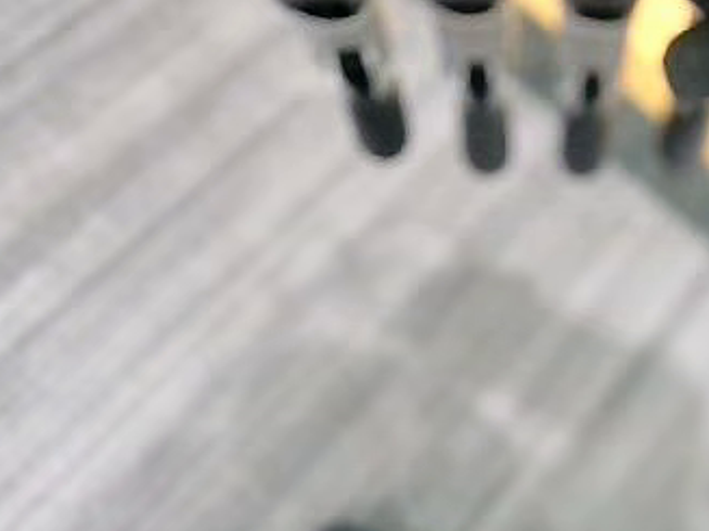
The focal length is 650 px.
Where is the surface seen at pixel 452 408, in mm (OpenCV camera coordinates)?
(78, 115, 524)

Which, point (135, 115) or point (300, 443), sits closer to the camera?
point (300, 443)

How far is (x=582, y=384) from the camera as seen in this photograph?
0.52 m

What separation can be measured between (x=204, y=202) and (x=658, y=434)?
1.383ft

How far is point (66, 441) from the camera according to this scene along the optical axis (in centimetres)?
54.0

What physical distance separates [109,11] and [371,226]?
0.979 ft

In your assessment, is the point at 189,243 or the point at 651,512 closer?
the point at 651,512

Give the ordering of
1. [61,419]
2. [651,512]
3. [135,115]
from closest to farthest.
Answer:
[651,512] → [61,419] → [135,115]

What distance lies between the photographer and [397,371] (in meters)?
0.54

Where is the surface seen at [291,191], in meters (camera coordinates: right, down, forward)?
(-0.049, -0.061, 0.590)

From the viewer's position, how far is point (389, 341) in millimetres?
544

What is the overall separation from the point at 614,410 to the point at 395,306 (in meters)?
0.20

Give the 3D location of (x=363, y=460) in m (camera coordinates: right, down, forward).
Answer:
(0.008, 0.151, 0.518)

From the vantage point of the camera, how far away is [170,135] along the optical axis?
2.006ft

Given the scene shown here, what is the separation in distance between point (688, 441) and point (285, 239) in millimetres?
376

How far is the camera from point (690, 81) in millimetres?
68

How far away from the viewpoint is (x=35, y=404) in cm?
55.0

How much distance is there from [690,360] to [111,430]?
1.512ft

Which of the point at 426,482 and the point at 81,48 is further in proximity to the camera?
the point at 81,48

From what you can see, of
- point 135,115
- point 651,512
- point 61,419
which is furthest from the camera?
point 135,115

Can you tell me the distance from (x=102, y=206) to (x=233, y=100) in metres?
0.14

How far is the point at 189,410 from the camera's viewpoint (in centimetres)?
53.9

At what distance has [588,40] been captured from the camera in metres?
0.14
